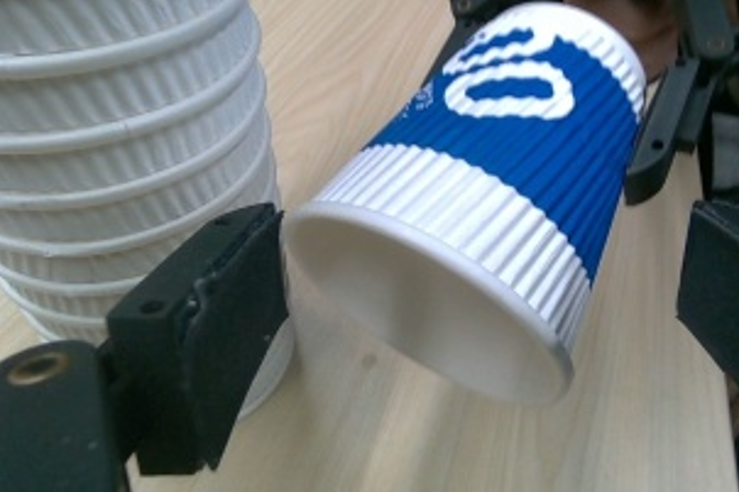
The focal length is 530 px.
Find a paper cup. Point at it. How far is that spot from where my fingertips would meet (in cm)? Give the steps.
Where the fingertips would meet: at (476, 233), depth ≈ 11.4 cm
Paper cup: at (446, 238), depth ≈ 9.8 cm
Forward = object depth - fingertip depth = 9.8 - 11.4 = -1.6 cm
Right of the fingertips ≈ -0.7 cm
Down from the fingertips ≈ 0.0 cm
Distance = √(forward² + right² + down²) = √((-1.6)² + (-0.7)² + 0.0²) = 1.7 cm
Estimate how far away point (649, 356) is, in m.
0.240
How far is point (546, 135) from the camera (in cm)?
11.9
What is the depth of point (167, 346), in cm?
6.4
